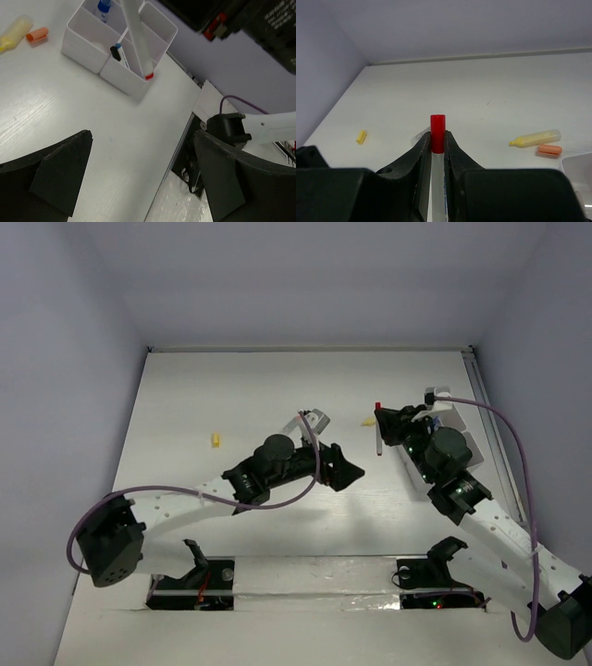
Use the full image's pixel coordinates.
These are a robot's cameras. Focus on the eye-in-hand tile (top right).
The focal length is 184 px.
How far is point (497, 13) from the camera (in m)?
0.51
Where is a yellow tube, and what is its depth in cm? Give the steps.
Location: (536, 137)
Opposite edges: (509, 144), (560, 134)
Span in the image = √((560 − 509)² + (144 − 134)²) = 52 px
Actual span ≈ 10.5 cm
Depth = focal length × actual span / span in the image = 184 × 10.5 / 52 = 37.2 cm
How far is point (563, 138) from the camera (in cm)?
37.2
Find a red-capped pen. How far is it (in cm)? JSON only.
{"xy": [438, 128], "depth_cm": 14.1}
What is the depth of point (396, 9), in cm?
61.4
